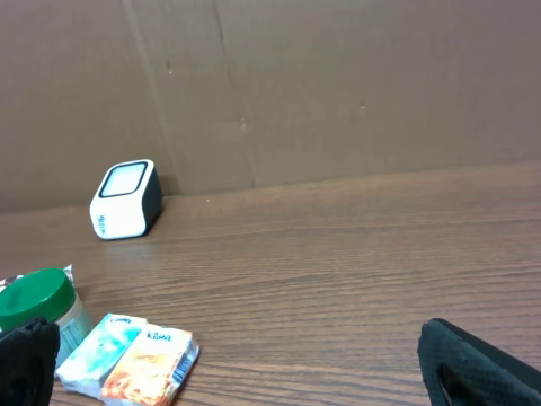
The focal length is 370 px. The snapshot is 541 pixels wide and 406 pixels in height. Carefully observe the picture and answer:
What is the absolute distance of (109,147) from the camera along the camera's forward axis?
26.68 inches

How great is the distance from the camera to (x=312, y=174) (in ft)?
2.081

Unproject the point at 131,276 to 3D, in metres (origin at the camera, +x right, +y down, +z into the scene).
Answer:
(-0.182, 0.097, 0.467)

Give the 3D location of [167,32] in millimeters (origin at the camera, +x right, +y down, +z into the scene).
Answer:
(-163, -269, 563)

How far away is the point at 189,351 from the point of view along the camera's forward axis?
1.040 feet

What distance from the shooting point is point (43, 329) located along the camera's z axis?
85 mm

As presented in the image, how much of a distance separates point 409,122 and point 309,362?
40.8 centimetres

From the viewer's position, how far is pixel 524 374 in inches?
2.64

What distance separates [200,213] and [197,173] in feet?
0.336

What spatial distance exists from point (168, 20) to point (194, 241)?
344 mm

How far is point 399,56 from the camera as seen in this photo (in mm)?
530

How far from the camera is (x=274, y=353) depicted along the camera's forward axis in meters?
0.321

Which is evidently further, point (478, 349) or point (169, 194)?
point (169, 194)

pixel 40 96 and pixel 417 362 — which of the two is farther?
pixel 40 96

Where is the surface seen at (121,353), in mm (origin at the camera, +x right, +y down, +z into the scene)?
(-131, 132, 312)

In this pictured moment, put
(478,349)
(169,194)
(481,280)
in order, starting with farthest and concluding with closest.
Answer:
(169,194), (481,280), (478,349)

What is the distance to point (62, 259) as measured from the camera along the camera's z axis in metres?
0.542

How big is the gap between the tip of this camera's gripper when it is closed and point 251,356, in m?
0.247

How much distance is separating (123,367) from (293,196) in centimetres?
36.9

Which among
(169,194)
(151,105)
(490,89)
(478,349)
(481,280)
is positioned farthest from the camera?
(169,194)

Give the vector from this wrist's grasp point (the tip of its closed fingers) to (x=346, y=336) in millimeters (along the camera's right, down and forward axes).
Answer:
(73, 83, 230)

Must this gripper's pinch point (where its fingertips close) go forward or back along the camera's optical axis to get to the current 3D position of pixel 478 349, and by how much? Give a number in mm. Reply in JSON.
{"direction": "back", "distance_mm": 18}

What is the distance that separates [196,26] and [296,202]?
312mm

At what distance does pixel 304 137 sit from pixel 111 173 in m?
0.333

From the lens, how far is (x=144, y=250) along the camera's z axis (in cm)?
52.3

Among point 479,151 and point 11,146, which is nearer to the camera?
point 479,151

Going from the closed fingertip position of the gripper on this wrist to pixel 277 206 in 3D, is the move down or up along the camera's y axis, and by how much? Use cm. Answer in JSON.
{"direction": "up", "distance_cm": 2.8}
